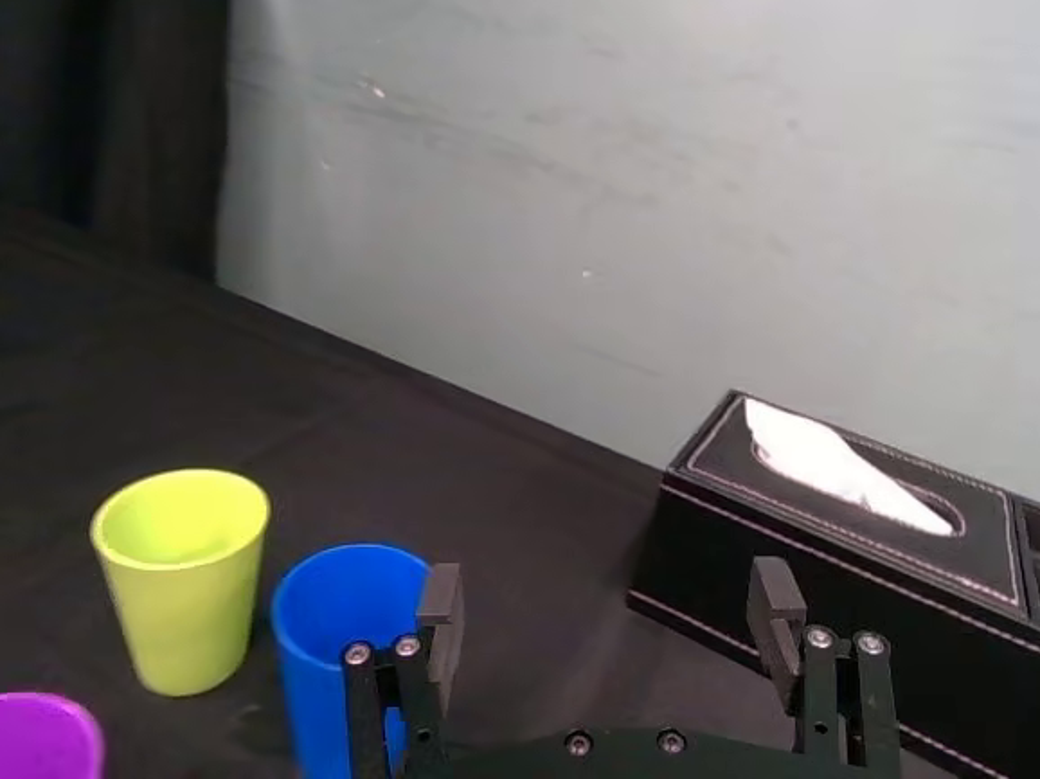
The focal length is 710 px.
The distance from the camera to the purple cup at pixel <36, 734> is twenty-one centimetres.
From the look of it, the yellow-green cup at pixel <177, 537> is thirty-one centimetres from the camera.
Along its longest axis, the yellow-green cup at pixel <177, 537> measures nine centimetres.
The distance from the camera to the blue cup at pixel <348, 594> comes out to thirty centimetres.
